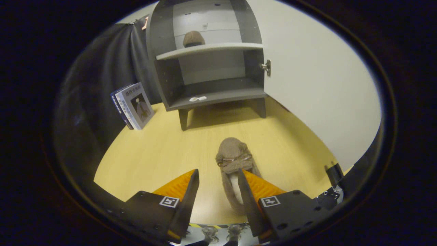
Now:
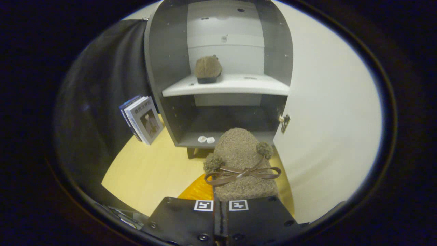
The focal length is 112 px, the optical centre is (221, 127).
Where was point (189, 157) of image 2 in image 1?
[183, 128]
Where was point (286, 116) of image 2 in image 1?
[267, 61]
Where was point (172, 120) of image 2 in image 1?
[164, 84]
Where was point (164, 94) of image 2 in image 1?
[157, 58]
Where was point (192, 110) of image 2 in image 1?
[182, 88]
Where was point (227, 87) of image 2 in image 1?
[211, 45]
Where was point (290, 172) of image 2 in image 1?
[291, 106]
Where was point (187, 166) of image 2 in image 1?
[181, 137]
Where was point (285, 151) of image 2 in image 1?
[278, 91]
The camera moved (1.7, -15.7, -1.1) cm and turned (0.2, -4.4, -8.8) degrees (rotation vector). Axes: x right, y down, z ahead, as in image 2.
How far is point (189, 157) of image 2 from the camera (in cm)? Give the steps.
In image 1: (183, 128)
Lens distortion: too large to triangulate
Depth ≈ 45.2 cm
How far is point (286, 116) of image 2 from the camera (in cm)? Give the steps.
In image 1: (267, 61)
Lens distortion: too large to triangulate
Depth ≈ 24.6 cm
